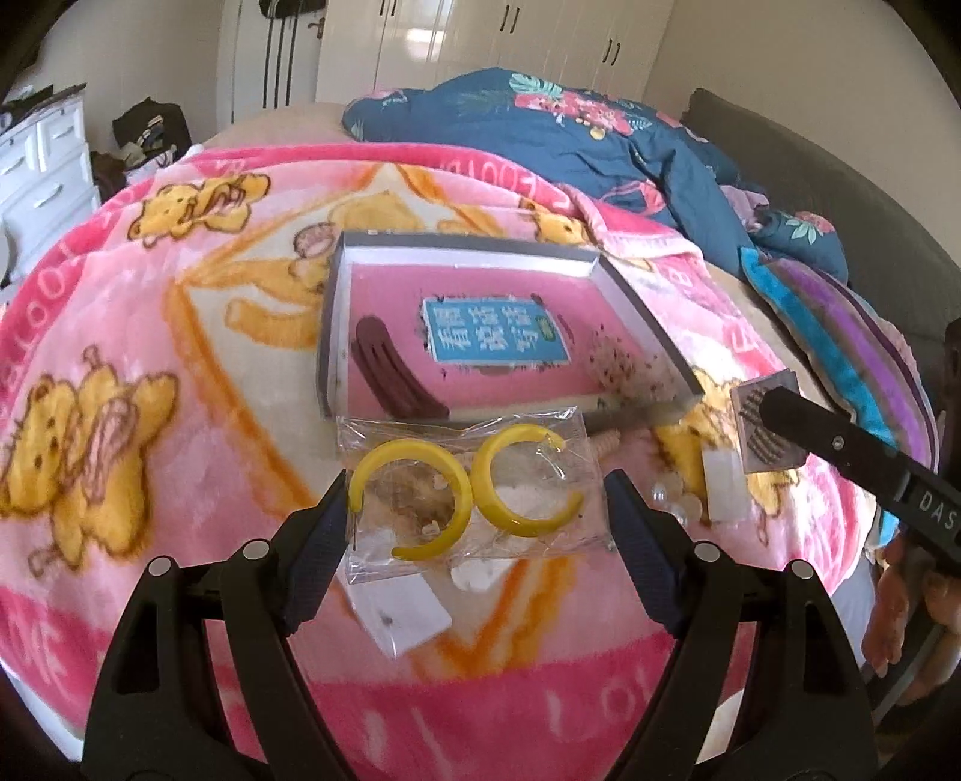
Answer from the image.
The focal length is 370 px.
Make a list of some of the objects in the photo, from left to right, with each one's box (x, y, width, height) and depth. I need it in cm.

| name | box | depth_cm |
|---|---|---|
| pink box | [317, 232, 386, 198] | 26.3 |
| white card | [337, 561, 115, 97] | 15.4 |
| blue floral duvet | [343, 68, 411, 208] | 56.4 |
| clear plastic ball | [651, 472, 33, 35] | 23.1 |
| clear plastic ball | [676, 493, 27, 30] | 21.4 |
| white card | [702, 448, 50, 75] | 24.0 |

